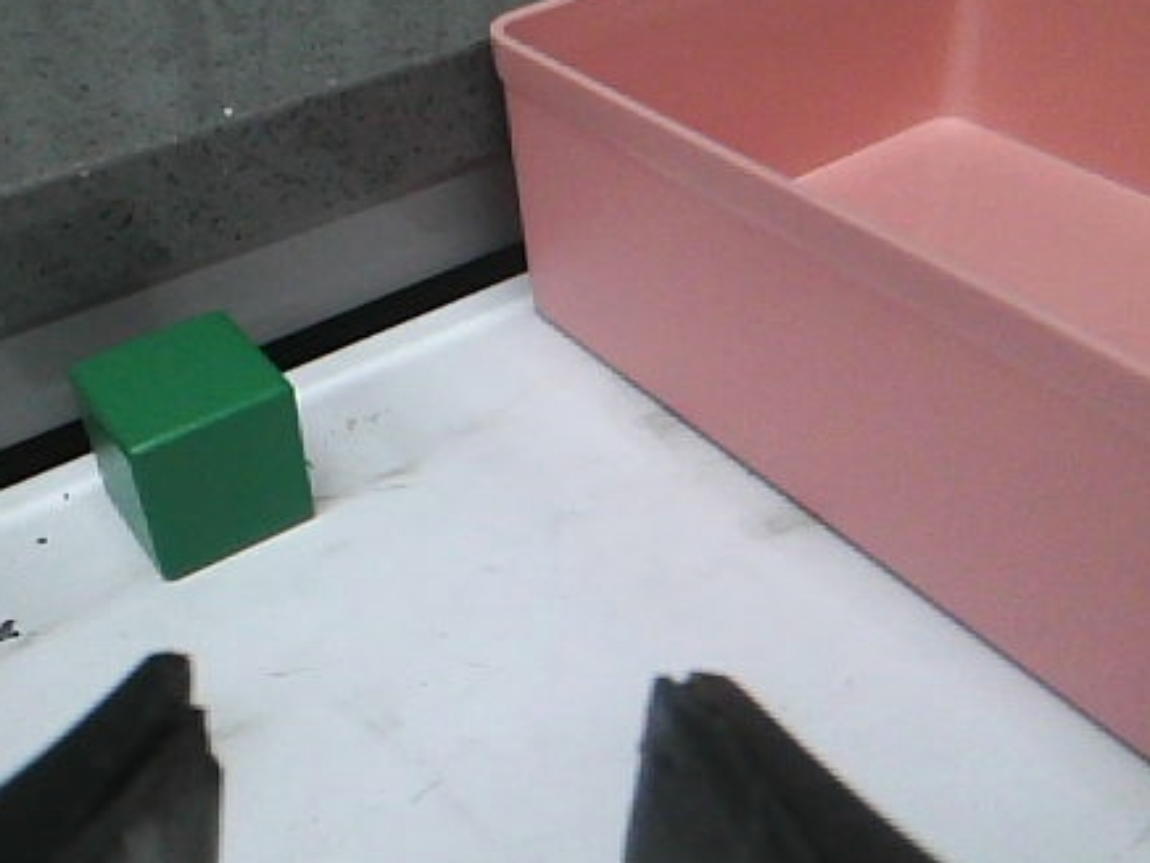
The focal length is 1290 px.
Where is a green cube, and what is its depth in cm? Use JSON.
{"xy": [193, 428], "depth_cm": 34.3}
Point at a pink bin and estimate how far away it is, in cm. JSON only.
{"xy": [908, 178], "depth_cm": 51.0}
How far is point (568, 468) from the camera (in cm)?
39.1
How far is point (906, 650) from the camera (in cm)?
32.8
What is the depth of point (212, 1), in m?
0.449
